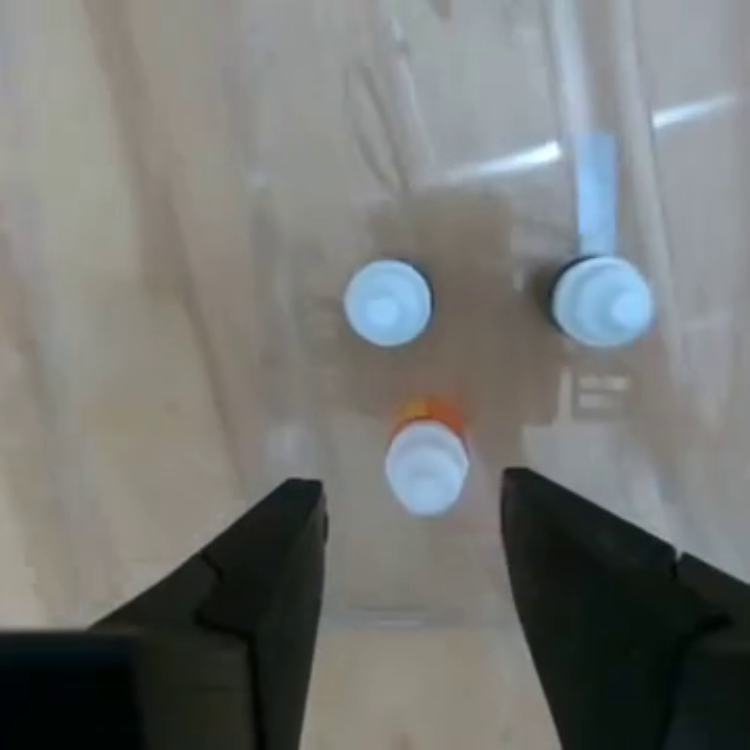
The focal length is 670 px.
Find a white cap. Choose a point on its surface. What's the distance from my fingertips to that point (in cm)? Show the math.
Where the fingertips would meet: pixel (415, 490), depth ~ 10.9 cm
White cap: pixel (390, 301), depth ~ 15.2 cm
Forward = object depth - fingertip depth = 15.2 - 10.9 = 4.3 cm
Right of the fingertips ~ -0.1 cm
Down from the fingertips ~ -3.5 cm
Straight-line distance = sqrt(forward**2 + right**2 + down**2) = sqrt(4.3**2 + (-0.1)**2 + (-3.5)**2) = 5.5 cm
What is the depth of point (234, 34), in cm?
17.2
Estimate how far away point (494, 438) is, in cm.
18.3
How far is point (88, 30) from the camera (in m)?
0.176
